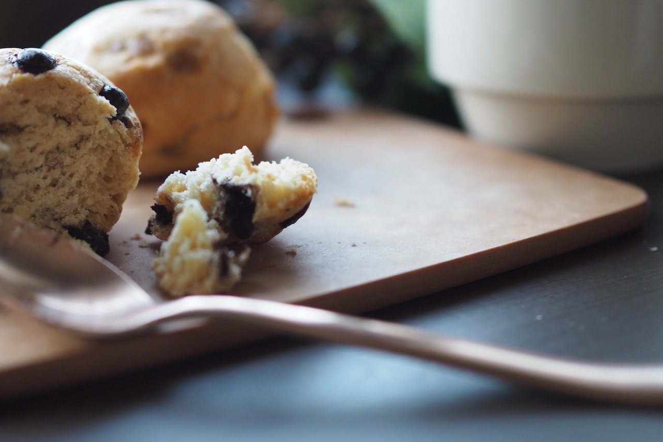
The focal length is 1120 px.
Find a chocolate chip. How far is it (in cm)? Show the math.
Pixel: (239, 209)
Opposite edges: (234, 184), (245, 240)
Apparent size = √((245 - 234)² + (240 - 184)²) = 57 px
Actual size ≈ 1.2 cm
Distance from the camera = focal length · actual size / apparent size = 1120 · 1.2 / 57 = 23.6 cm
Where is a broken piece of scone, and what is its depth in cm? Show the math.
Pixel: (224, 218)
Opposite edges: (154, 268), (300, 162)
Apparent size = √((300 - 154)² + (268 - 162)²) = 180 px
Actual size ≈ 4.0 cm
Distance from the camera = focal length · actual size / apparent size = 1120 · 4.0 / 180 = 24.9 cm
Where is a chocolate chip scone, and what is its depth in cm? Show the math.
Pixel: (179, 77)
Opposite edges: (90, 14), (265, 139)
Apparent size = √((265 - 90)² + (139 - 14)²) = 215 px
Actual size ≈ 6.1 cm
Distance from the camera = focal length · actual size / apparent size = 1120 · 6.1 / 215 = 31.8 cm
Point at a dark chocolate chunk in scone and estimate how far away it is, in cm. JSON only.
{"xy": [34, 60], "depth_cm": 24.5}
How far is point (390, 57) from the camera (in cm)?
39.1
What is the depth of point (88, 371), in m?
0.213
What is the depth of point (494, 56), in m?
0.321
